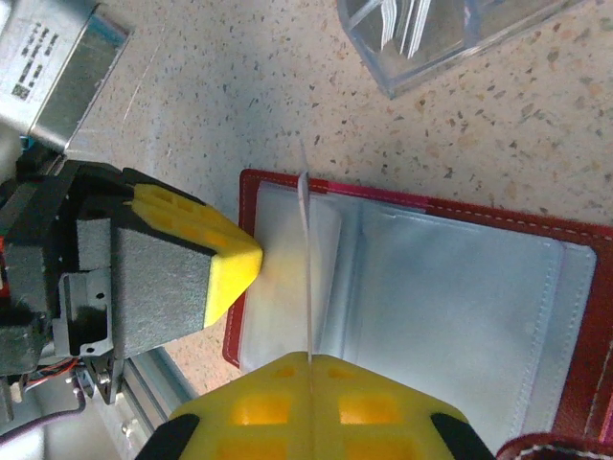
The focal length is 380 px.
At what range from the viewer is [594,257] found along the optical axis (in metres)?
0.09

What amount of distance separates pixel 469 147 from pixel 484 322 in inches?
2.10

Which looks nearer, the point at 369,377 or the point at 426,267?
the point at 369,377

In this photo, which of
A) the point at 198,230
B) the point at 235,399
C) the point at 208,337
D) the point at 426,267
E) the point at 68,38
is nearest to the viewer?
the point at 235,399

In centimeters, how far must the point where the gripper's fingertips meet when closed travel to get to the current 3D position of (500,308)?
5.7

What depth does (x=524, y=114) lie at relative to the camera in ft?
0.34

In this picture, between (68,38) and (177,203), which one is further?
(177,203)

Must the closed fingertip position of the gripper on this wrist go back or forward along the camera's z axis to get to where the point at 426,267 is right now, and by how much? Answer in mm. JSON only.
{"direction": "forward", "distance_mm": 28}

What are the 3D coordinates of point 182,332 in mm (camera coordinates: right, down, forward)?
(-51, 40, 152)

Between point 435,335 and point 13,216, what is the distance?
133 millimetres

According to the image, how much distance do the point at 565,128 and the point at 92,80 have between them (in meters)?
0.13

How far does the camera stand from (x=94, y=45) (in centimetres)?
9.5

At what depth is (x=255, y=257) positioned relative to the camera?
0.555ft

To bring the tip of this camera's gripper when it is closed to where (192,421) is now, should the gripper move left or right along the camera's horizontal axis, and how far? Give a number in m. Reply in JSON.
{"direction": "left", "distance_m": 0.020}

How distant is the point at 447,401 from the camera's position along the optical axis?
0.390 feet

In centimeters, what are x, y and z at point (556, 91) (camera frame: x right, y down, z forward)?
(6.7, -3.8, 9.9)

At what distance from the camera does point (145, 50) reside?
0.26 meters

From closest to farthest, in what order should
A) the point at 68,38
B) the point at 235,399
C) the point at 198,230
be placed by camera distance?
1. the point at 235,399
2. the point at 68,38
3. the point at 198,230

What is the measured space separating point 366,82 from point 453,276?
0.252ft

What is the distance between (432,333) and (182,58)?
207 millimetres

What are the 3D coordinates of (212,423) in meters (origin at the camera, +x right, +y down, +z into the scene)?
(-0.016, 0.031, 0.061)

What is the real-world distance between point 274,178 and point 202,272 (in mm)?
58

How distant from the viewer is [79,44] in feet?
0.31

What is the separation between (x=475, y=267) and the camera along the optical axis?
11.1 cm

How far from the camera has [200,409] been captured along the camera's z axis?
0.213 ft

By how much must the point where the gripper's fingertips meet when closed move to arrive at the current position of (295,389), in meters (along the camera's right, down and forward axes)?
(-0.004, -0.005, -0.021)
